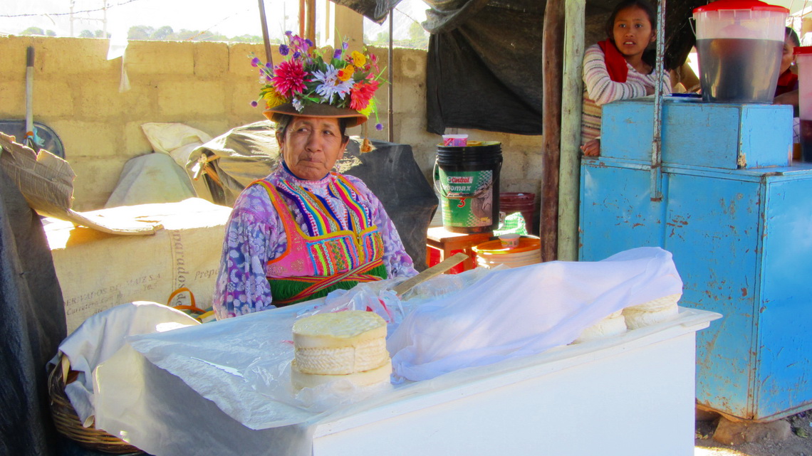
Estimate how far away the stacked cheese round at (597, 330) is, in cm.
149.6
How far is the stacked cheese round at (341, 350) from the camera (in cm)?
117.9
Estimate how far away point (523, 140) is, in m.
7.06
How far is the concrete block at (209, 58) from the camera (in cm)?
577.0
